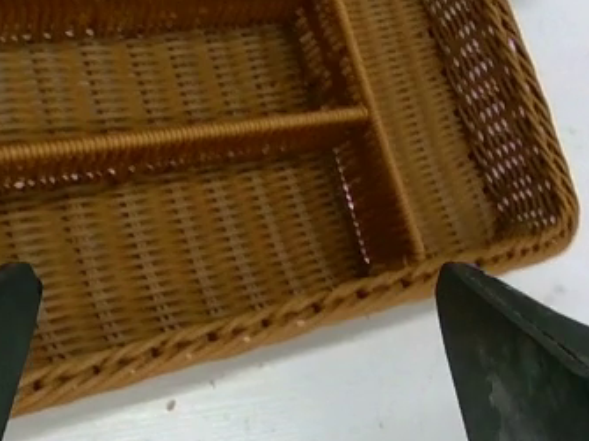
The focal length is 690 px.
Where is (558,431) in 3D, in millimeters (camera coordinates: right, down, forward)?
(35, 28, 93)

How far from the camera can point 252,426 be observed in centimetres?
36.5

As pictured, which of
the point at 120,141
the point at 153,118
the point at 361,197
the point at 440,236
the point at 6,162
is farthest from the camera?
the point at 440,236

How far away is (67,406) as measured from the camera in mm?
327

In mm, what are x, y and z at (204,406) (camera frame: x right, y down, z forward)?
(-47, 97, 357)

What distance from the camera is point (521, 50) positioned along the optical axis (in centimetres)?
44.2

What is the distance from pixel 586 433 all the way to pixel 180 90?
337 millimetres

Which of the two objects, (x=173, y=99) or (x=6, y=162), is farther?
(x=173, y=99)

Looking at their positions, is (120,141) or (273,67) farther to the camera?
(273,67)

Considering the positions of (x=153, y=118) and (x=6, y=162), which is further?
(x=153, y=118)

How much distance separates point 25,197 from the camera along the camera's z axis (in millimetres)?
334

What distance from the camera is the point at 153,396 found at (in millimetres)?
346

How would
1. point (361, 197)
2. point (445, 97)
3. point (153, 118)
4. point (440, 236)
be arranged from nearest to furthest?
1. point (153, 118)
2. point (361, 197)
3. point (440, 236)
4. point (445, 97)

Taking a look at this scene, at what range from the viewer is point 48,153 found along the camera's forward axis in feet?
0.966

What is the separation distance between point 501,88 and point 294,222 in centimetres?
16.4

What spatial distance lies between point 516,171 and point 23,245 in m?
0.300

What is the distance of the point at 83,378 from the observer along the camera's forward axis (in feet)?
0.909

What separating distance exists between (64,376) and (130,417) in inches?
2.95

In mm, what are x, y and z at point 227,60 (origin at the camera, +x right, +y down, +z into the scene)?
(-40, -96, 409)

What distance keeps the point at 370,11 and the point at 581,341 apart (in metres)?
0.403

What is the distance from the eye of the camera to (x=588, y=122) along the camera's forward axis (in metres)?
0.549

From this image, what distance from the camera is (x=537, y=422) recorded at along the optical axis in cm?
9.9

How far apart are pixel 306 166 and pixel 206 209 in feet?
0.235
